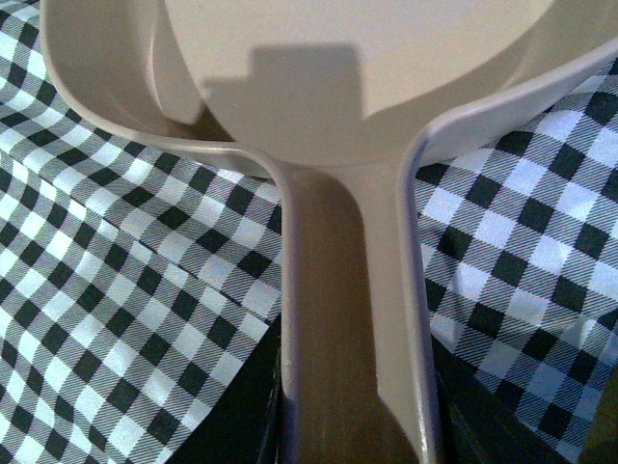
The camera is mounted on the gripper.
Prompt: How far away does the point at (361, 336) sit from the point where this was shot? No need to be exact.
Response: It's about 87 millimeters away.

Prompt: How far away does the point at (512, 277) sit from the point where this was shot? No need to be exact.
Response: It's about 139 millimeters away.

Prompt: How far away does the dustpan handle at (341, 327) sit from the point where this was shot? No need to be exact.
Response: It's about 89 millimeters away.

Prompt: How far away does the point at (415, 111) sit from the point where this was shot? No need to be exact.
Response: It's about 154 millimeters away.

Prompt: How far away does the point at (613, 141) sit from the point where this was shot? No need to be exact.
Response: It's about 138 millimeters away.

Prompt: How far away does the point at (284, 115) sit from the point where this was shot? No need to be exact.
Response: It's about 167 millimeters away.

